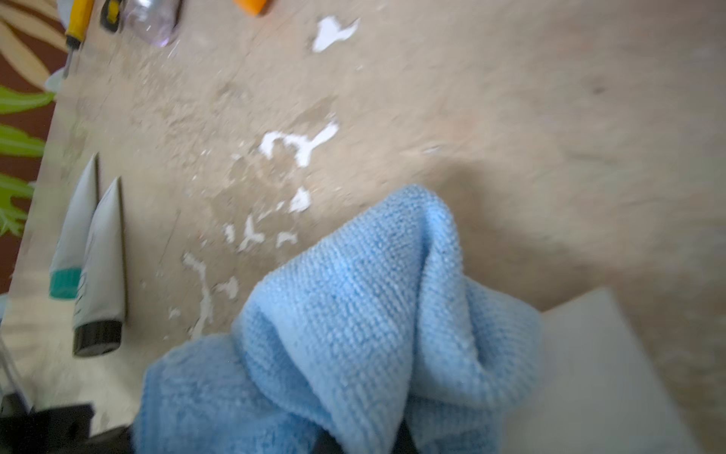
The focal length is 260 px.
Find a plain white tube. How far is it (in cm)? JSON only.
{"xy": [99, 314], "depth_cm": 20.7}
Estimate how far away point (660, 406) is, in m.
0.076
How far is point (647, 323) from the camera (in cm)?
8.0
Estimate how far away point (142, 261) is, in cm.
22.8
